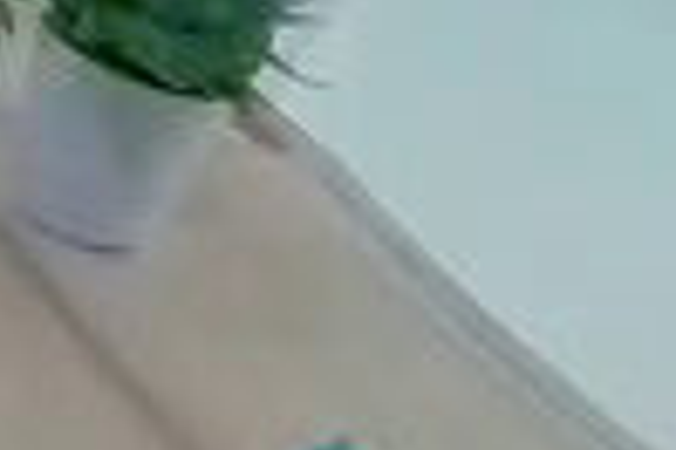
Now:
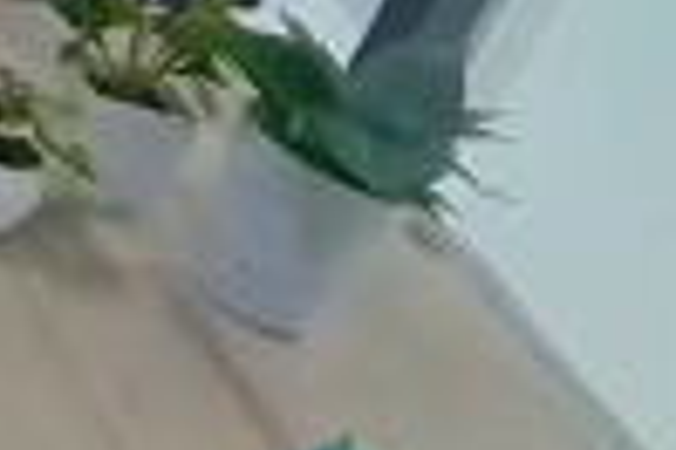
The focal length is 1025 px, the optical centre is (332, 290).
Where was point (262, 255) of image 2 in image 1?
[73, 170]
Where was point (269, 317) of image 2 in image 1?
[97, 236]
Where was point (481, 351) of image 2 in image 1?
[326, 247]
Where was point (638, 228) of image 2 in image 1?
[492, 107]
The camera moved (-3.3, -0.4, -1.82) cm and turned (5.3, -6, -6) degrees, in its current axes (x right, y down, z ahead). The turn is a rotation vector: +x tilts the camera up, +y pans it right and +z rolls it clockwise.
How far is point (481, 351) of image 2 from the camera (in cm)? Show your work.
Match in image 1: (326, 247)
Lens distortion: small
With the camera's turn undone = (326, 247) rotated by (-5.3, 6, 6) degrees = (433, 347)
Parallax in x = 433 − 481 = -48 px
Pixels from centre = 433 − 332 = 101 px
Depth = (focal length × move right − pixels from centre × move ahead) / parallax = (1025 × (-3.3) − 101 × (-1.82)) / (-48) = (-3382.5 − (-183.82)) / (-48) = -3198.68 / (-48) = 66.6 cm
